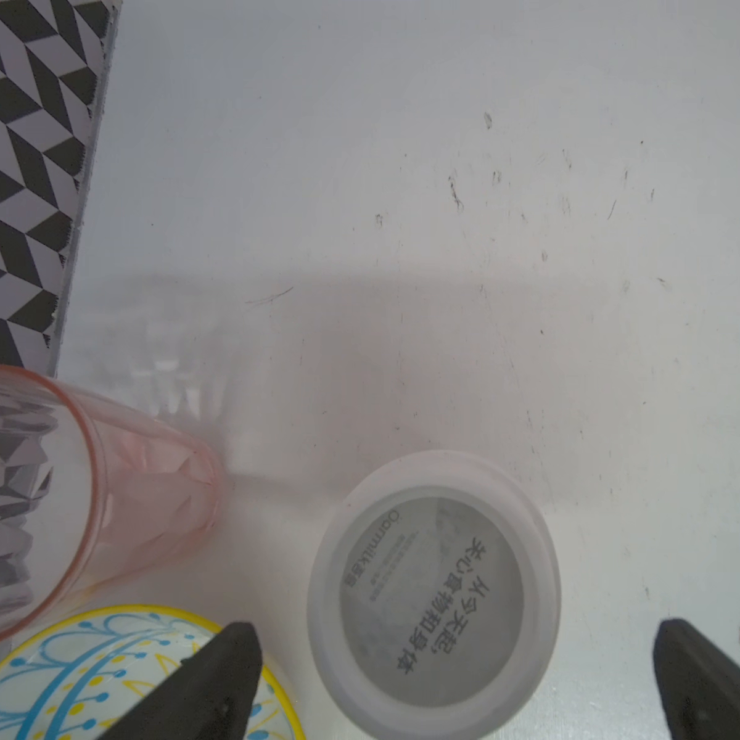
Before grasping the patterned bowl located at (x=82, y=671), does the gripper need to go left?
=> Yes
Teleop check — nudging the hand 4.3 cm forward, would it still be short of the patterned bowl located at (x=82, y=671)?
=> No
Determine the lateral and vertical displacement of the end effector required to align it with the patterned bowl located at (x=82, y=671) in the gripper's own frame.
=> 12.8 cm to the left, then 6.4 cm down
